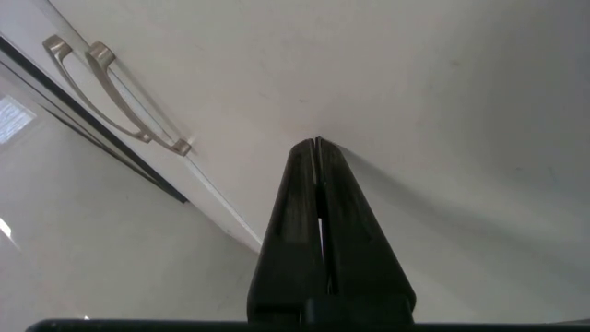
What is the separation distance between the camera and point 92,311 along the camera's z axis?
3.003ft

